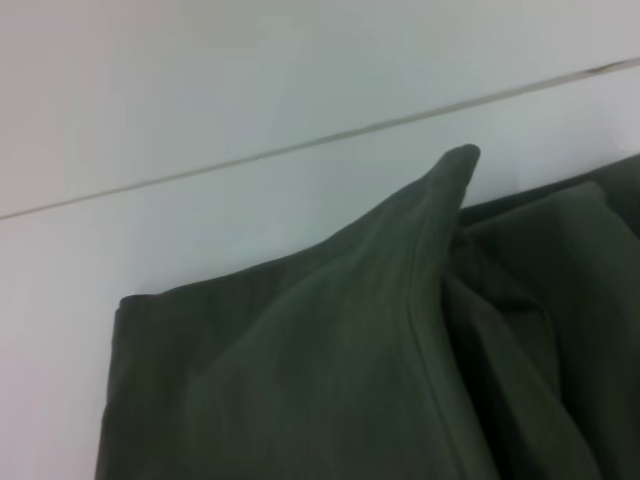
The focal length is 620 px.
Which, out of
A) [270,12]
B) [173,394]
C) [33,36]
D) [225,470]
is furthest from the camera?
[33,36]

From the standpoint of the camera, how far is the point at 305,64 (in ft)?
1.26

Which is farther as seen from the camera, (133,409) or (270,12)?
(270,12)

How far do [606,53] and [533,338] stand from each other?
141 millimetres

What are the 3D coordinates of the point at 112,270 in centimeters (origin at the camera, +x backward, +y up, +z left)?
(-39.9, -2.0, 13.1)

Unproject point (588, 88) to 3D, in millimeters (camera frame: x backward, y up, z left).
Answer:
(-278, 67, -119)

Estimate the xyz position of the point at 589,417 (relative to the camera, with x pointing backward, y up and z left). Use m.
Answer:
(-0.212, -0.060, -0.092)

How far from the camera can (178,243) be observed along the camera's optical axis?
0.38 meters

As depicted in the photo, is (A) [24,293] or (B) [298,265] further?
(A) [24,293]

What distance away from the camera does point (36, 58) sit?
0.58m

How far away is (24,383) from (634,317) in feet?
1.15

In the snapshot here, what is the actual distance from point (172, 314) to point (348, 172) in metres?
0.12

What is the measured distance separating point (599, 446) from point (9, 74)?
0.59 m

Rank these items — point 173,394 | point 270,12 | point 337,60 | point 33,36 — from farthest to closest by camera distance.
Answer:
point 33,36 → point 270,12 → point 337,60 → point 173,394

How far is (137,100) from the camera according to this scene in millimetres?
466

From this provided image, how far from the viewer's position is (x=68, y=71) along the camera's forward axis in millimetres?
540

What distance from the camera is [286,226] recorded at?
33.8 centimetres

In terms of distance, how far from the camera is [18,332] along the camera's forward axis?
1.388 feet

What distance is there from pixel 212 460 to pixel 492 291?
14.9 cm

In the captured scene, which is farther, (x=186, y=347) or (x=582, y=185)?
(x=186, y=347)

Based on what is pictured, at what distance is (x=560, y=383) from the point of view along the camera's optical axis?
221 mm

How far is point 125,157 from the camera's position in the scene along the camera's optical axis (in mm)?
444
